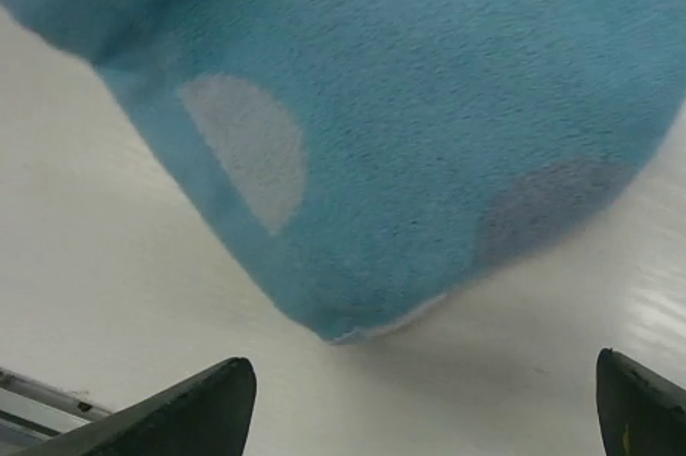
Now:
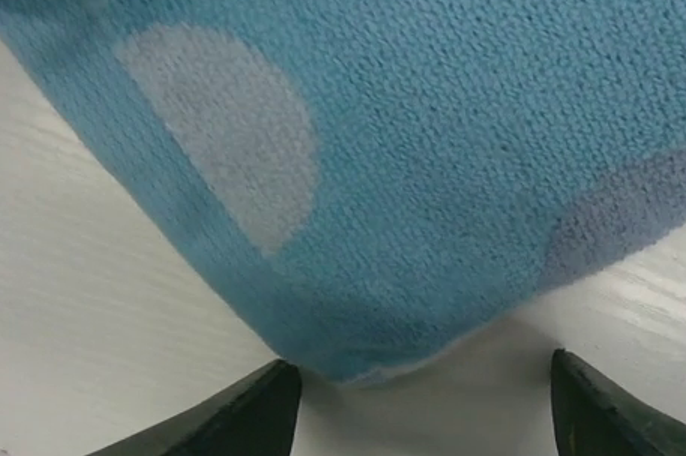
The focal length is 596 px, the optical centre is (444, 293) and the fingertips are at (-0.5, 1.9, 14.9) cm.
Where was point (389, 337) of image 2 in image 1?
[362, 301]
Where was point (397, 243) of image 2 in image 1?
[363, 227]
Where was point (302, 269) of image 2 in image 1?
[296, 244]
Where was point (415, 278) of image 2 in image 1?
[377, 254]
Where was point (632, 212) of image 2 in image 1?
[541, 207]
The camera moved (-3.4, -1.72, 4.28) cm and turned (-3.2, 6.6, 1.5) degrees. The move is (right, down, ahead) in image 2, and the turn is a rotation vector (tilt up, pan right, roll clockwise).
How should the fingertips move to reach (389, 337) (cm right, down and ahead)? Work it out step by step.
In image 1: (362, 301)
Lens distortion: small
Corrected for the turn = (362, 301) rotated by (3.2, -6.6, -1.5) degrees = (290, 271)
Parallax in x = 290 − 389 = -99 px
Pixels from centre = 290 − 444 = -154 px
Depth = (focal length × move right − pixels from centre × move ahead) ÷ parallax = (596 × (-3.4) − (-154) × 4.28) ÷ (-99) = (-2026.4 − (-659.12)) ÷ (-99) = -1367.28 ÷ (-99) = 13.8 cm
Right of the camera = (x − centre x) × depth ÷ focal length = (389 − 444) × 13.8 ÷ 596 = -1.3 cm
Down from the camera = (y − centre y) × depth ÷ focal length = (337 − 293) × 13.8 ÷ 596 = 1.0 cm
From the fingertips = (right, down, depth) − fingertips = (-1.3, 1.0, 13.8) − (-0.5, 1.9, 14.9) = (-0.8, -0.9, -1.1) cm
Between the fingers? maybe
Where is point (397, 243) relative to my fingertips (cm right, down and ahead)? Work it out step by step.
In image 1: (363, 227)
Lens distortion: small
Corrected for the turn = (363, 227) rotated by (3.2, -6.6, -1.5) degrees = (288, 194)
Parallax in x = 288 − 397 = -109 px
Pixels from centre = 288 − 444 = -156 px
Depth = (focal length × move right − pixels from centre × move ahead) ÷ parallax = (596 × (-3.4) − (-156) × 4.28) ÷ (-109) = (-2026.4 − (-667.68)) ÷ (-109) = -1358.72 ÷ (-109) = 12.5 cm
Right of the camera = (x − centre x) × depth ÷ focal length = (397 − 444) × 12.5 ÷ 596 = -1.0 cm
Down from the camera = (y − centre y) × depth ÷ focal length = (243 − 293) × 12.5 ÷ 596 = -1.0 cm
From the fingertips = (right, down, depth) − fingertips = (-1.0, -1.0, 12.5) − (-0.5, 1.9, 14.9) = (-0.5, -2.9, -2.4) cm
Between the fingers? no
